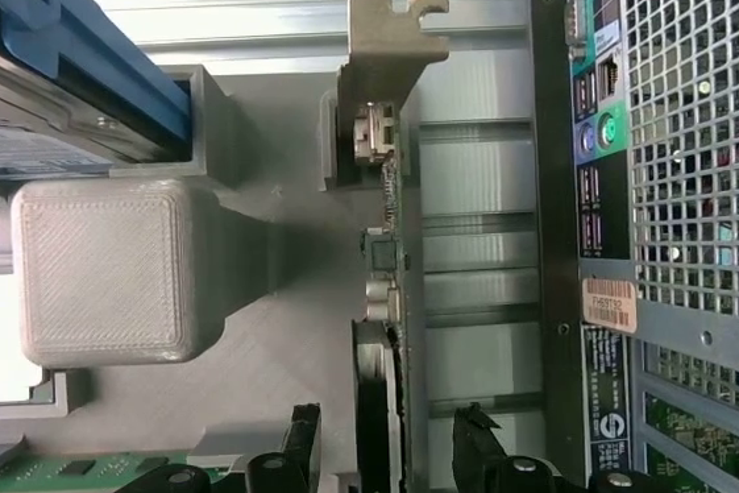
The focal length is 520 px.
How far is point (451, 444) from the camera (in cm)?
22.9
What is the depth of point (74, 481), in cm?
19.3
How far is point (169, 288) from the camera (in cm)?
7.6
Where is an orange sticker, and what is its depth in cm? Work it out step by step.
Position in the image: (607, 299)
Edges: (609, 280), (609, 327)
Size in pixels = 327 - 280 = 47 px
True size ≈ 1.7 cm
Depth = focal length · true size / size in pixels = 520 · 1.7 / 47 = 18.8 cm
